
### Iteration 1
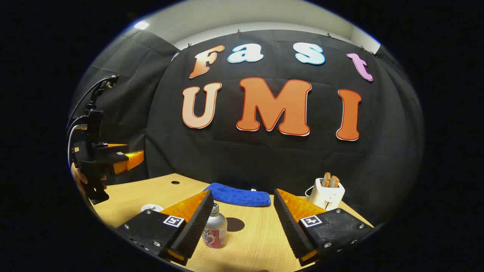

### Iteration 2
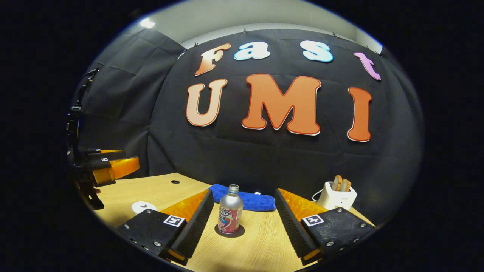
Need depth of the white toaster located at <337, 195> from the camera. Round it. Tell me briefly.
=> Close to 26 centimetres.
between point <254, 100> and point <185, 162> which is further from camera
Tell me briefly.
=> Point <185, 162>, by depth.
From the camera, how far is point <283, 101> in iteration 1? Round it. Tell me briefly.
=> Depth: 52 centimetres.
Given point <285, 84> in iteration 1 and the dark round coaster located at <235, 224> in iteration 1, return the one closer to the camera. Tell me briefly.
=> The dark round coaster located at <235, 224> in iteration 1 is nearer.
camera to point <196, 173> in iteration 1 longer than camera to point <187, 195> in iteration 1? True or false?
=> true
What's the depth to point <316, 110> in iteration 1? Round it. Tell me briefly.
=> Maybe 47 centimetres.
